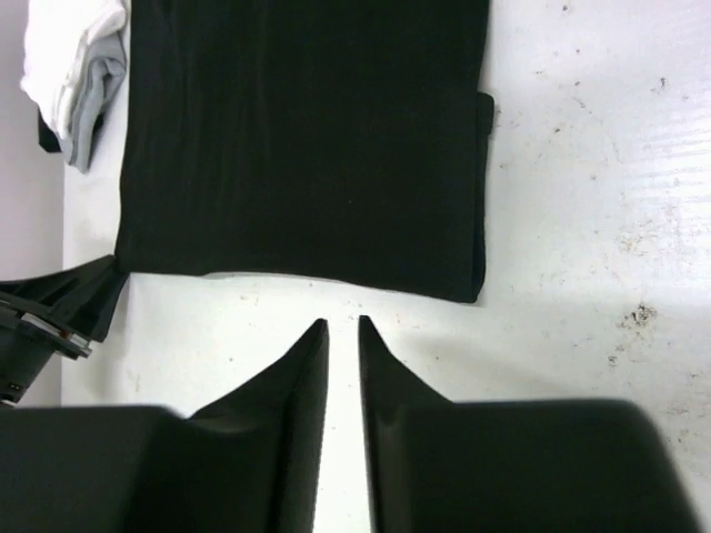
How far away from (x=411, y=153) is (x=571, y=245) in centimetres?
8.7

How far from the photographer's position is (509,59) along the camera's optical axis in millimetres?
182

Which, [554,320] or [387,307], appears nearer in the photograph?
[554,320]

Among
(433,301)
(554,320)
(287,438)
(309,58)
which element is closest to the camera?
(287,438)

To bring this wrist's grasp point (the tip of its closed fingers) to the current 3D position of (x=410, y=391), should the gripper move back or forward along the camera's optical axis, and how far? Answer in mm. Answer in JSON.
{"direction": "back", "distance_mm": 64}

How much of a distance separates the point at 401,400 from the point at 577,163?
129mm

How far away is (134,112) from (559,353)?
17.97 inches

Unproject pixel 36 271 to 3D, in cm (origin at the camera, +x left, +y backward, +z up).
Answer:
(49.2, -66.1, -0.2)

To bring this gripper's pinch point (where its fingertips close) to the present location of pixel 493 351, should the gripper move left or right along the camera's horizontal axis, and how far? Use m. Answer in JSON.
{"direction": "right", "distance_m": 0.063}

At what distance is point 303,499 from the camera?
0.283 feet

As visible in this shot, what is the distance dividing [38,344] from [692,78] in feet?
1.624

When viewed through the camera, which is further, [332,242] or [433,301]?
[332,242]

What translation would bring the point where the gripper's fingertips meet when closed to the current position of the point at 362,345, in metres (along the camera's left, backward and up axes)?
(-0.006, 0.032, -0.001)

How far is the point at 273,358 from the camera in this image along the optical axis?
290 mm

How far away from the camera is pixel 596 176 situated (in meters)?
0.159

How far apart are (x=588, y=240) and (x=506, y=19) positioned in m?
0.100

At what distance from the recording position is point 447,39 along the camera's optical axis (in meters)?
0.200

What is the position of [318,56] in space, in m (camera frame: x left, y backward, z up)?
(0.023, -0.257, 0.127)

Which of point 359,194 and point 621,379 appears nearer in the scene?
point 621,379

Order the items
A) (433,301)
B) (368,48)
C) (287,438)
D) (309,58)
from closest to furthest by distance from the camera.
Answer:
(287,438) < (433,301) < (368,48) < (309,58)

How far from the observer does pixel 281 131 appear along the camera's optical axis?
280 mm

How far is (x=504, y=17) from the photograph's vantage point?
0.601 ft

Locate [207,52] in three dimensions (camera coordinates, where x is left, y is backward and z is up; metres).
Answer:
(0.117, -0.338, 0.170)

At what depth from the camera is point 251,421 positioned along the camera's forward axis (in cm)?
6.7

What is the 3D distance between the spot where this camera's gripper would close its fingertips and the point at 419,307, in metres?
0.072

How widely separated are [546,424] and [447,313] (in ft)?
0.562

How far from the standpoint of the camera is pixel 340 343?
0.248 metres
